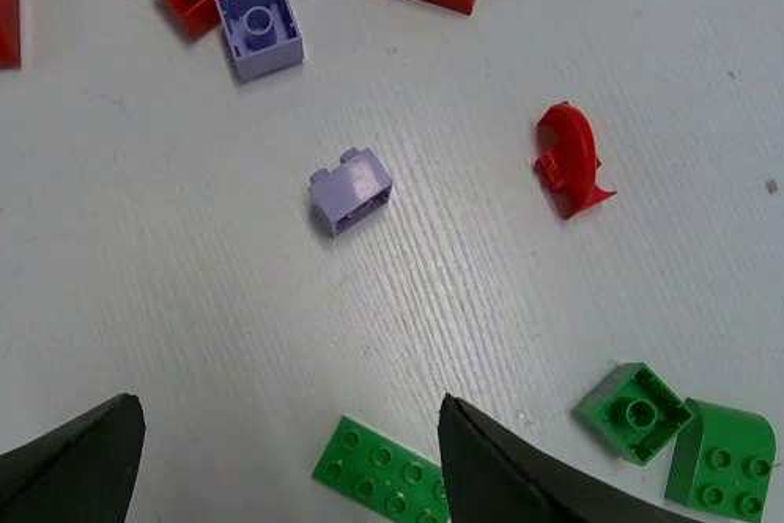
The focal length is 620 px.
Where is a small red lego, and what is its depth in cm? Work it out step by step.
Position in the image: (569, 164)
Opposite edges: (545, 113), (592, 204)
Span in the image = √((592 − 545)² + (204 − 113)²) = 102 px
Actual span ≈ 4.7 cm
Depth = focal length × actual span / span in the image = 620 × 4.7 / 102 = 28.6 cm
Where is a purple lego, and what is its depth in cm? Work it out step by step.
Position in the image: (257, 18)
Opposite edges: (227, 40), (293, 18)
Span in the image = √((293 − 227)² + (40 − 18)²) = 70 px
Actual span ≈ 3.2 cm
Depth = focal length × actual span / span in the image = 620 × 3.2 / 70 = 28.3 cm
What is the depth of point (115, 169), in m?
0.300
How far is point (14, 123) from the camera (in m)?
0.304
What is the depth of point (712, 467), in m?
0.258
